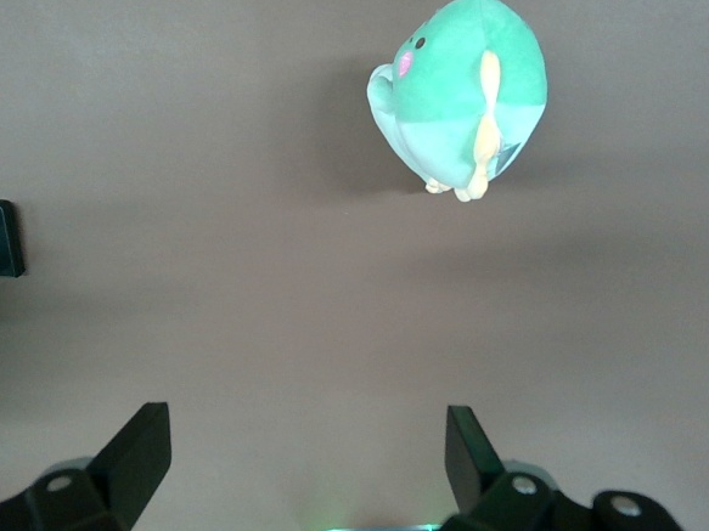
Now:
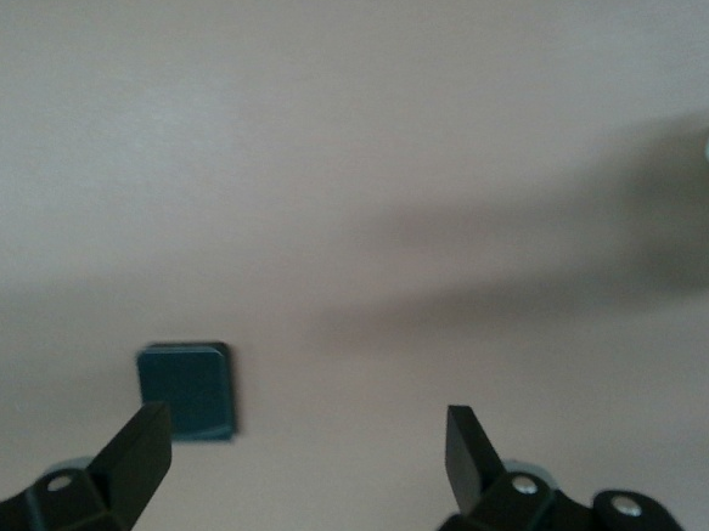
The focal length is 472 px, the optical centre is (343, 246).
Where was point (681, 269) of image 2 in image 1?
[350, 176]
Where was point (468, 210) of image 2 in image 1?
[191, 114]
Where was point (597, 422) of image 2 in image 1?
[291, 285]
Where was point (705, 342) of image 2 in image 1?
[367, 233]
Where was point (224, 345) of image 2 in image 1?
[8, 202]
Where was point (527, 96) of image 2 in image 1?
[234, 28]
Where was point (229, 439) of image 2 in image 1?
[12, 276]
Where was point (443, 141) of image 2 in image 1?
[170, 57]
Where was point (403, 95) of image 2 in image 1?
[138, 15]
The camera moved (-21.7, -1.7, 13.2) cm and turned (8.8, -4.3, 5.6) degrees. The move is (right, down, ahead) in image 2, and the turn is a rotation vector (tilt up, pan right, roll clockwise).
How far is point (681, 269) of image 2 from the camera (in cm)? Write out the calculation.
In image 1: (350, 176)
Lens distortion: small
With the camera's turn undone = (350, 176) rotated by (-8.8, 4.3, -5.6) degrees = (382, 247)
Shift in x = 382 - 681 = -299 px
Pixels from centre = 382 - 343 = 39 px
Depth = (focal length · move right - pixels from centre · move ahead) / shift = (472 · (-21.7) - 39 · 13.2) / (-299) = (-10242.4 - 514.8) / (-299) = -10757.2 / (-299) = 36.0 cm
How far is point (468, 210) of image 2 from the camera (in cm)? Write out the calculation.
In image 1: (191, 114)
Lens distortion: small
With the camera's turn undone = (191, 114) rotated by (-8.8, 4.3, -5.6) degrees = (225, 204)
Shift in x = 225 - 468 = -243 px
Pixels from centre = 225 - 343 = -118 px
Depth = (focal length · move right - pixels from centre · move ahead) / shift = (472 · (-21.7) - (-118) · 13.2) / (-243) = (-10242.4 - (-1557.6)) / (-243) = -8684.8 / (-243) = 35.7 cm
